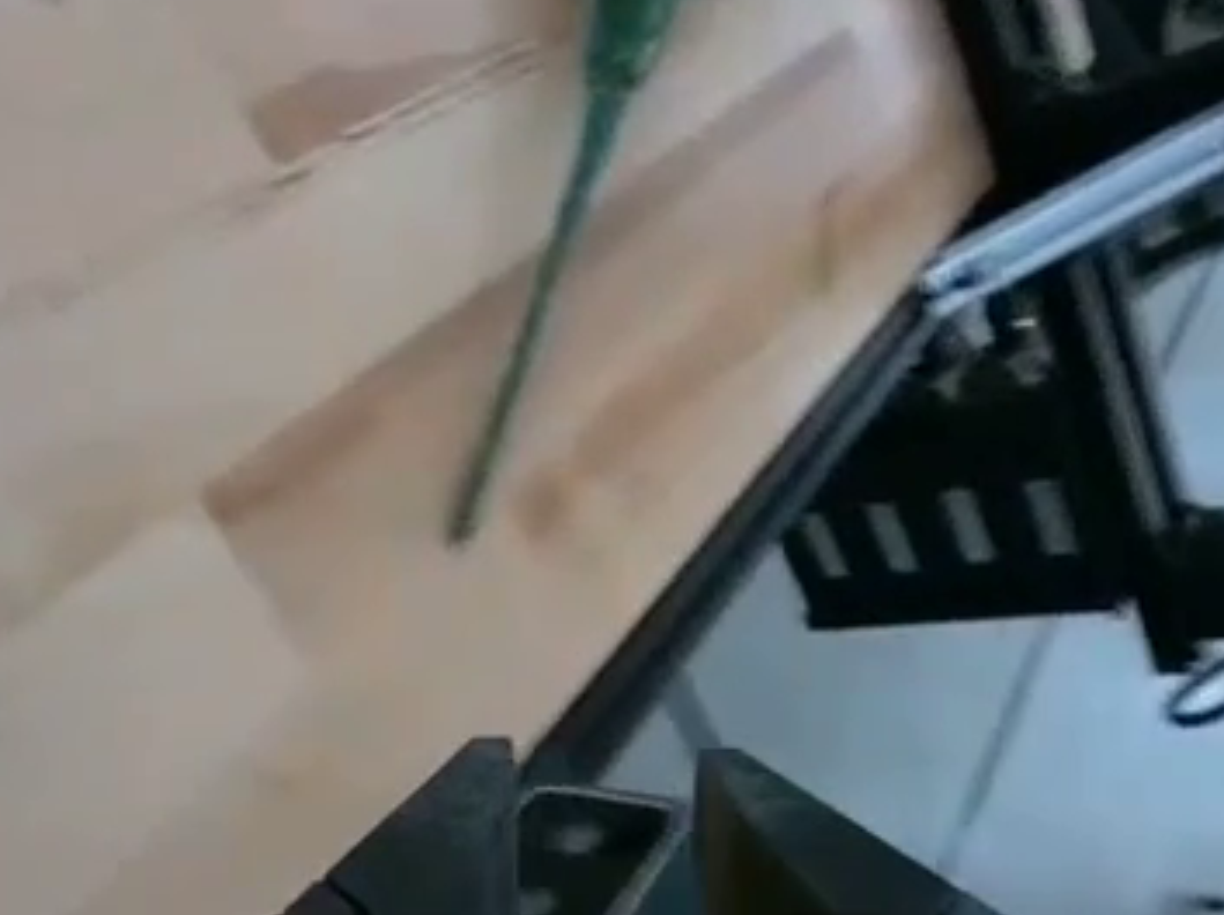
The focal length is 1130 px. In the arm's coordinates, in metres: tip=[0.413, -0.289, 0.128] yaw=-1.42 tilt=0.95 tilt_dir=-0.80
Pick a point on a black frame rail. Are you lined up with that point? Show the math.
Black frame rail: at (854, 428)
Where the gripper would land if it went straight down: (42, 785)
Offset right in the image ≈ 0.268 m
Offset up in the image ≈ 0.118 m
Image right, in the arm's axes = (cos(yaw), sin(yaw)) = (cos(-1.42), sin(-1.42)) = (0.150, -0.989)
Image up, in the arm's axes = (-sin(yaw), cos(yaw)) = (0.989, 0.150)
Move = offset right × image right + offset up × image up = 0.268 × (0.150, -0.989) + 0.118 × (0.989, 0.150) = (0.157, -0.247) m
Goal = tip + move = (0.413, -0.289) + (0.157, -0.247) = (0.570, -0.536) m
Length of the move = √(0.157² + (-0.247)²) = 0.293 m
Lined up (within 0.02 m)? 0.293 ≥ 0.02, so no
